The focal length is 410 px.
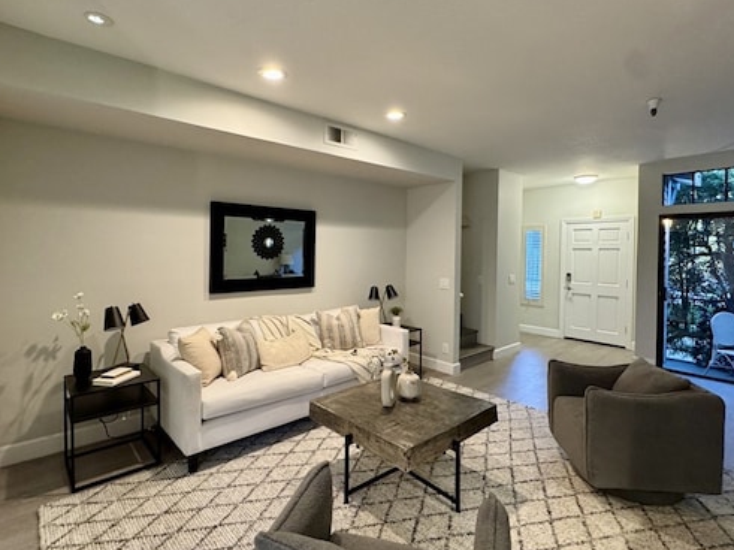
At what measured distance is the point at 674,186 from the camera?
5.17 metres

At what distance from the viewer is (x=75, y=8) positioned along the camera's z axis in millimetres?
1934

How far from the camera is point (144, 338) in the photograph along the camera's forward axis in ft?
11.0

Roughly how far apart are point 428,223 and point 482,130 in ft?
5.21

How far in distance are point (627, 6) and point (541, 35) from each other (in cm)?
38

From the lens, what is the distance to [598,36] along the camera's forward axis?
2.17m

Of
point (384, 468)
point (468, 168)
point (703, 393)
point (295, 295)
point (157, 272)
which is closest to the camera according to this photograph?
point (703, 393)

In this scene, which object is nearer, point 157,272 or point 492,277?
point 157,272

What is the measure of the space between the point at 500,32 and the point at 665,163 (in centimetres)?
422

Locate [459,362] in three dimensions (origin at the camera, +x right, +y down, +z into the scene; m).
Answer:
(1.14, 1.07, 5.22)

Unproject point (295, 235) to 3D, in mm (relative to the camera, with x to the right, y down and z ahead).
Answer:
(-754, -421, 4286)

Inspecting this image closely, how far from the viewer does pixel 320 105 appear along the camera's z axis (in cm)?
323

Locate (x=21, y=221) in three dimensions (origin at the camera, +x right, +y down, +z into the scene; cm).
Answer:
(-237, -37, 277)

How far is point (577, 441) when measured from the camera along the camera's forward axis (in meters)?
2.70

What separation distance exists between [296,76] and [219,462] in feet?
8.84

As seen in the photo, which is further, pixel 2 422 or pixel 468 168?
pixel 468 168

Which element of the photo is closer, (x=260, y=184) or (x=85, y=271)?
(x=85, y=271)

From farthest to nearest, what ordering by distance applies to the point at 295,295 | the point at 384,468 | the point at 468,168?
the point at 468,168 → the point at 295,295 → the point at 384,468

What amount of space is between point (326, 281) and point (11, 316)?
2.72 meters

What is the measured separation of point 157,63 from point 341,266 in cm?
278

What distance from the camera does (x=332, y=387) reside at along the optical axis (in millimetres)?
3569

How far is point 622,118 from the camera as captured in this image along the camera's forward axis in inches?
138

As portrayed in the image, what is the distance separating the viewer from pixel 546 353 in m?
6.18
